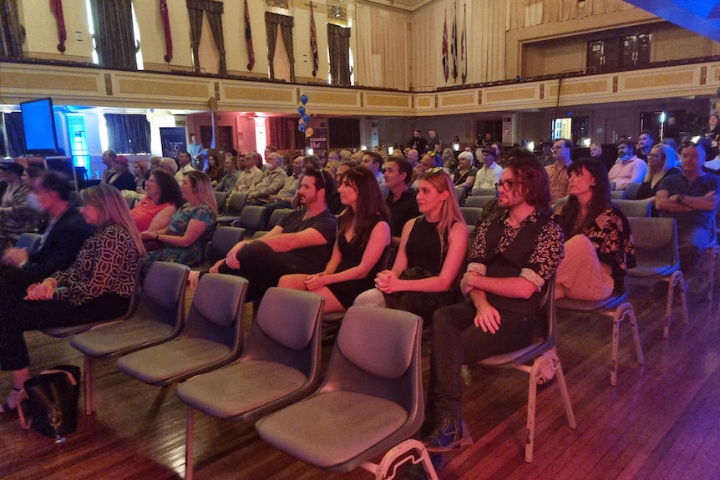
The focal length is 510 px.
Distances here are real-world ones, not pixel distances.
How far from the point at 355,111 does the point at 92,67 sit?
7373mm

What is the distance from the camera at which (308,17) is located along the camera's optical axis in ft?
50.3

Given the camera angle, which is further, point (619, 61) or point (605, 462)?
point (619, 61)

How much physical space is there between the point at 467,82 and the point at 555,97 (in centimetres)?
403

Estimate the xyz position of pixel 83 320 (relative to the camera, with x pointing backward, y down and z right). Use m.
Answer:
(-2.76, 0.44, -1.50)

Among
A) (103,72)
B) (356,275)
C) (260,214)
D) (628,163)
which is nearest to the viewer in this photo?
(356,275)

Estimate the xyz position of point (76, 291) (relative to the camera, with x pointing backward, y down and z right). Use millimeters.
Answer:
(-2729, 278, -1524)

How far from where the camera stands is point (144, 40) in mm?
12367

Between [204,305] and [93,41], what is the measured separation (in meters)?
11.7

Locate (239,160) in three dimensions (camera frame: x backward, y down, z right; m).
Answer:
(-11.55, -1.81, -2.75)

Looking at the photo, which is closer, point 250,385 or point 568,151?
point 250,385

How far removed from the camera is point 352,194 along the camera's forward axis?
284 cm

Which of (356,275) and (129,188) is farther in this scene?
(129,188)

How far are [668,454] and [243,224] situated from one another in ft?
13.0

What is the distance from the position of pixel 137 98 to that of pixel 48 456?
10074mm

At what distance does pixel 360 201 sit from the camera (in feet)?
9.32

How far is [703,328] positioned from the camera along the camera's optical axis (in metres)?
3.47

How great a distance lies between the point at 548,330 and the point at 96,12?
42.2ft

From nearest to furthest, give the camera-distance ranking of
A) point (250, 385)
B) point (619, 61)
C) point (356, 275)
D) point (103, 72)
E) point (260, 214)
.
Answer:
point (250, 385), point (356, 275), point (260, 214), point (103, 72), point (619, 61)

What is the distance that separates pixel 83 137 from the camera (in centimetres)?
1223

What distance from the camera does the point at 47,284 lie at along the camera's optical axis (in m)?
2.70

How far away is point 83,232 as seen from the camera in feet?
9.84

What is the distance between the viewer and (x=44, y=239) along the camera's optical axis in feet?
10.1
